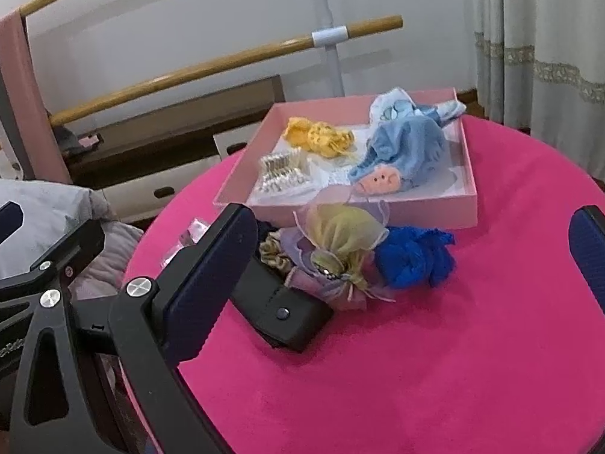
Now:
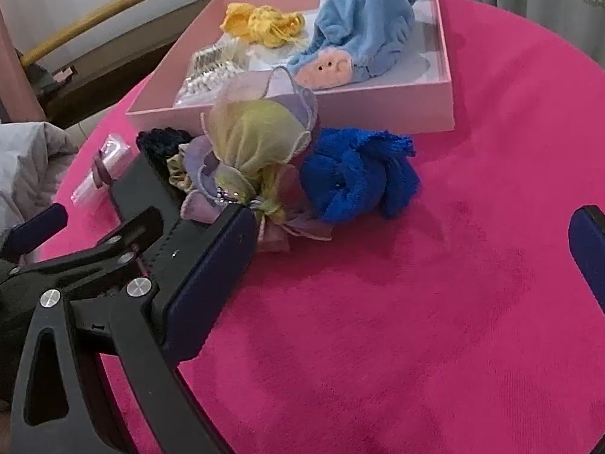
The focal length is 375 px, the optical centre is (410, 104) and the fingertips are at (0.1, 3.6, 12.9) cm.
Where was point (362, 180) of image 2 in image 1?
[423, 260]
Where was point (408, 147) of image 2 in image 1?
[450, 239]
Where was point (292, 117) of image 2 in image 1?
[374, 219]
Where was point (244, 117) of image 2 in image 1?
[336, 217]
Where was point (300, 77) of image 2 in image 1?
[358, 185]
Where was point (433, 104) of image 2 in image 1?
[463, 209]
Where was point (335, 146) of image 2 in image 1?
[399, 238]
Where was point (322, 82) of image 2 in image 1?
[377, 190]
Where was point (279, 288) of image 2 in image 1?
[356, 335]
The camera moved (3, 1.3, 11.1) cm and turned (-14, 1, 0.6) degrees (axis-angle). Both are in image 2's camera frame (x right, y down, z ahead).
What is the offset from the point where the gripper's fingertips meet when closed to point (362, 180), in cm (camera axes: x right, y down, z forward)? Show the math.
Same point in image 1: (423, 260)
Lens distortion: small
With the camera's turn undone = (423, 260) rotated by (14, -1, -0.6) degrees = (417, 160)
Parallax in x = 417 − 362 = 55 px
Pixels from centre = 417 − 410 = 7 px
Depth = (focal length × move right − pixels from centre × move ahead) ÷ parallax = (375 × 3 − 7 × 11.1) ÷ 55 = (1125 − 77.7) ÷ 55 = 1047.3 ÷ 55 = 19.0 cm
Right of the camera = (x − centre x) × depth ÷ focal length = (362 − 410) × 19.0 ÷ 375 = -2.4 cm
Down from the camera = (y − centre y) × depth ÷ focal length = (180 − 104) × 19.0 ÷ 375 = 3.9 cm
From the fingertips = (right, down, depth) − fingertips = (-2.4, 3.9, 19.0) − (0.1, 3.6, 12.9) = (-2.5, 0.3, 6.1) cm
Between the fingers? no
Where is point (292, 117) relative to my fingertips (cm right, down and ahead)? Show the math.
Same point in image 1: (374, 219)
Lens distortion: small
With the camera's turn undone = (374, 219) rotated by (14, -1, -0.6) degrees = (370, 124)
Parallax in x = 370 − 292 = 78 px
Pixels from centre = 370 − 410 = -40 px
Depth = (focal length × move right − pixels from centre × move ahead) ÷ parallax = (375 × 3 − (-40) × 11.1) ÷ 78 = (1125 − (-444)) ÷ 78 = 1569 ÷ 78 = 20.1 cm
Right of the camera ≈ -6.5 cm
Down from the camera ≈ 0.7 cm
From the fingertips = (right, down, depth) − fingertips = (-6.5, 0.7, 20.1) − (0.1, 3.6, 12.9) = (-6.6, -2.9, 7.2) cm
Between the fingers? no
